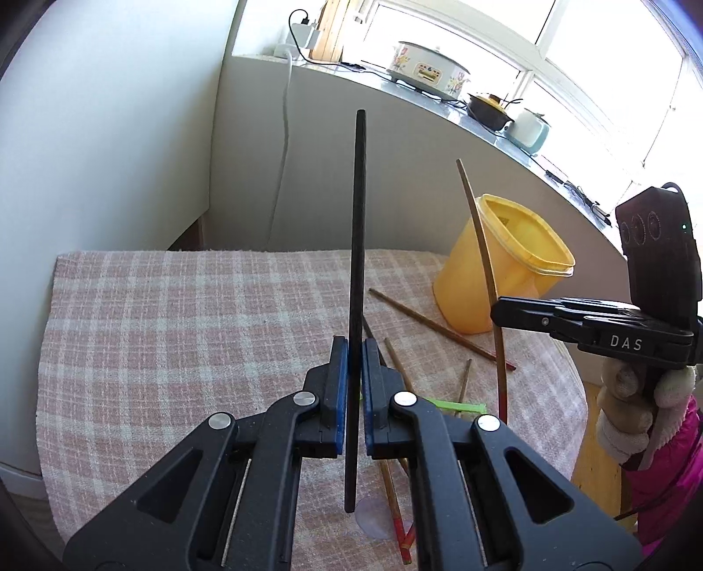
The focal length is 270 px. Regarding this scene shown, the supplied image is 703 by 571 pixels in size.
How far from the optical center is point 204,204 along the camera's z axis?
0.470 metres

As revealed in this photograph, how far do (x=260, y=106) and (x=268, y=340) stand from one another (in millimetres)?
346

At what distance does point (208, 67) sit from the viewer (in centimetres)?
26.6

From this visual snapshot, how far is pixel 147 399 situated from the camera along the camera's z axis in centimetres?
14.8

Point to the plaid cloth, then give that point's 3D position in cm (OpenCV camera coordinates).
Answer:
(176, 330), at (-15.2, 4.4, 19.5)

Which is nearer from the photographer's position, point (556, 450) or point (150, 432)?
point (150, 432)

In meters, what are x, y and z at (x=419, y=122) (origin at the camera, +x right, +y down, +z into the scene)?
(0.092, -0.217, 0.327)

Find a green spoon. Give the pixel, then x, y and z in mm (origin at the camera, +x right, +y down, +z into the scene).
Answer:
[453,406], at (96, 123, 228)

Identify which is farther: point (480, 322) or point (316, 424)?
point (480, 322)

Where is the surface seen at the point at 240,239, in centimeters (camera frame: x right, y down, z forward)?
(-23.3, -8.0, 52.4)

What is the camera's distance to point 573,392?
11.31 inches

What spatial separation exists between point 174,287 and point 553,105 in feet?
4.458

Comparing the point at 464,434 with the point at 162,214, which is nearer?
the point at 464,434

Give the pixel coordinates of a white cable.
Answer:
(282,163)

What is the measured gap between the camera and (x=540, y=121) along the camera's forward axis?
2.058 feet

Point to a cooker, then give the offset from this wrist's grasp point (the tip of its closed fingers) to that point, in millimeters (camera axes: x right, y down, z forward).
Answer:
(429, 68), offset (215, -630, 449)

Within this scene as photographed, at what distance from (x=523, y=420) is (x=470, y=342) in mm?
121

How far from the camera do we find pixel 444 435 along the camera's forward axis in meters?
0.060

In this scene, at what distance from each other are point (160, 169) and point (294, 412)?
1.309 ft

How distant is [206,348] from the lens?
0.197m

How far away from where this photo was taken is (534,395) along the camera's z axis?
266 mm

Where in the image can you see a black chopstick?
(358,229)
